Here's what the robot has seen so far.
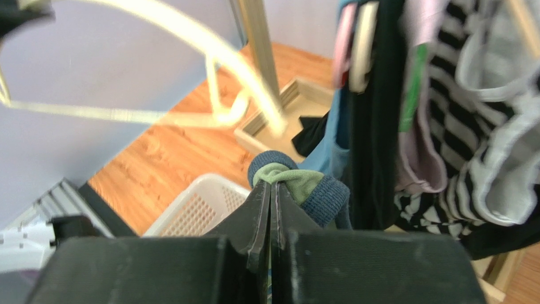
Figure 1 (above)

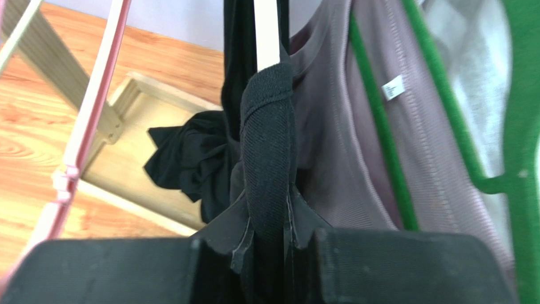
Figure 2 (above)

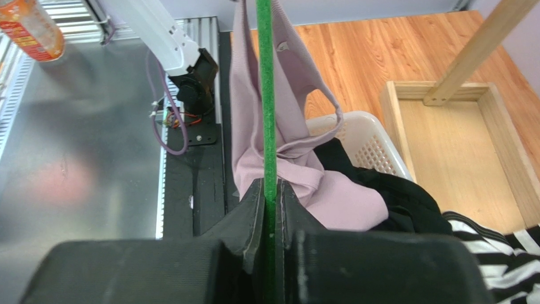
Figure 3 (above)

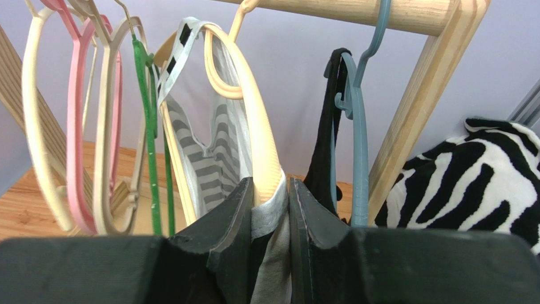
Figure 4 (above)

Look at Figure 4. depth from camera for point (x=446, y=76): 8 in.
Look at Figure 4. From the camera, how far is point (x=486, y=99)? 22 in.
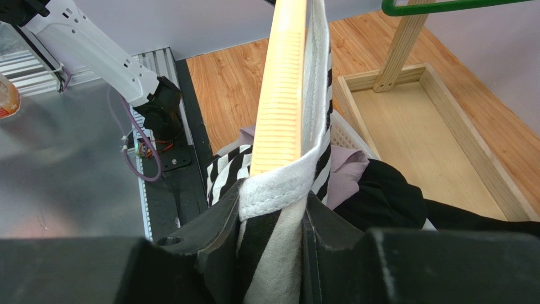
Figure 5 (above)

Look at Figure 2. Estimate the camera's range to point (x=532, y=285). 4 in.
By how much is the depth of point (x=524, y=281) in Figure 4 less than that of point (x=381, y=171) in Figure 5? 18 in.
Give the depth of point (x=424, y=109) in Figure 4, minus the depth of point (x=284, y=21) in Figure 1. -26 in.
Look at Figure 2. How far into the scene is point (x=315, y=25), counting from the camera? 11 in.
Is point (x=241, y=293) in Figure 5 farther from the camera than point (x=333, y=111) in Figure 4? No.
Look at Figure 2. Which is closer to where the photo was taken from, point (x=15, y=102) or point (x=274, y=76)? Point (x=274, y=76).
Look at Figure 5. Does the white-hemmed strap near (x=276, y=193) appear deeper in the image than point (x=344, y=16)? No.
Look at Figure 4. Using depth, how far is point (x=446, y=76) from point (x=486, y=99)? 19 in.
